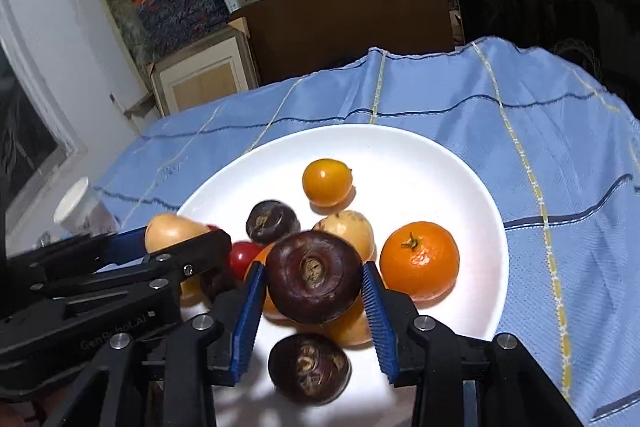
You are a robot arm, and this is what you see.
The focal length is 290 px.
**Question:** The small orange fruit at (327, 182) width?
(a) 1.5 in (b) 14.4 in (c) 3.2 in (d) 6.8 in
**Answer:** (a)

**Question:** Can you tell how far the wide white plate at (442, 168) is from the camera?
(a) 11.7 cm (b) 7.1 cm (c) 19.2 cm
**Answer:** (c)

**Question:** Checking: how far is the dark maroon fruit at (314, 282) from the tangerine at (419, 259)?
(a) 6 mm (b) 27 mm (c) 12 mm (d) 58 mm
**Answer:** (d)

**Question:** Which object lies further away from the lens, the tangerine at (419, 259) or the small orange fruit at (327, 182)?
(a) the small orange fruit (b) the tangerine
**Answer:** (a)

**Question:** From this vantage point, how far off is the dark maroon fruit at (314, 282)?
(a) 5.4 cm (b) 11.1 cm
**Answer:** (b)

